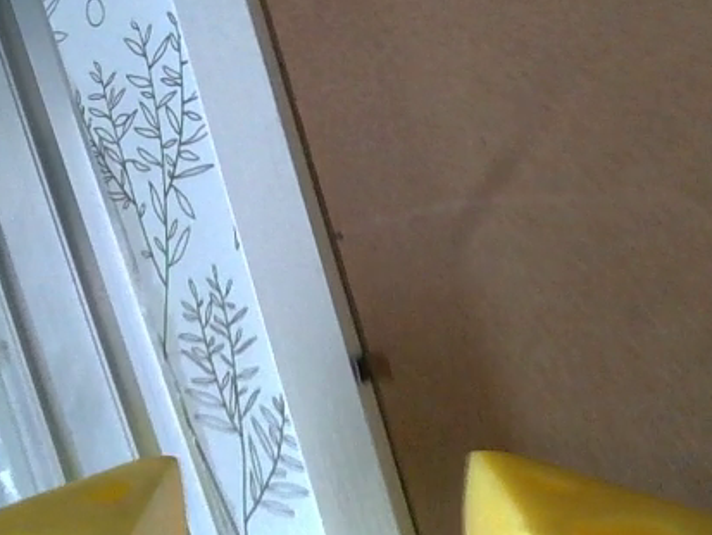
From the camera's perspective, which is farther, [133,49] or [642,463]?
[133,49]

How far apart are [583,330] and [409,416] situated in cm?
3.4

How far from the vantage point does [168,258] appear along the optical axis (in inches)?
5.69

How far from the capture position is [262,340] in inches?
5.35

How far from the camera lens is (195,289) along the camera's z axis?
0.142 meters

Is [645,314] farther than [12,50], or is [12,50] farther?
[12,50]

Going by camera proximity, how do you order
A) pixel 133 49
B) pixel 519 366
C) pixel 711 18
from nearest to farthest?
pixel 711 18
pixel 519 366
pixel 133 49

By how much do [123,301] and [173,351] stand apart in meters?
0.018

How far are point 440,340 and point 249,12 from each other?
0.070m

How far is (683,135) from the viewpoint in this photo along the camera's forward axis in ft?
0.314

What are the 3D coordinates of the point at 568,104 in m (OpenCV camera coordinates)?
(0.032, -0.025, 0.102)

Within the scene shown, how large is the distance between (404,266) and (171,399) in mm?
65

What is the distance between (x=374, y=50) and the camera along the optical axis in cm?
11.4

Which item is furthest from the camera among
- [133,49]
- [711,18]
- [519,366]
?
[133,49]

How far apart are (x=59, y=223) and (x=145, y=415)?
5.1cm

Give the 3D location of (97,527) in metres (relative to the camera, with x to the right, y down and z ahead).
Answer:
(-0.027, 0.028, 0.071)

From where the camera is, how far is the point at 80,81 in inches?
5.87

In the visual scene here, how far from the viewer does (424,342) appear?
0.119 metres

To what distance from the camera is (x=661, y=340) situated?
0.101 metres

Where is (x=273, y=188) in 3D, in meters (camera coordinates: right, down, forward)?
(-0.016, -0.015, 0.127)

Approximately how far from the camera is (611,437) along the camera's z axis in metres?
0.107

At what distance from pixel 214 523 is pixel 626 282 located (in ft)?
0.329
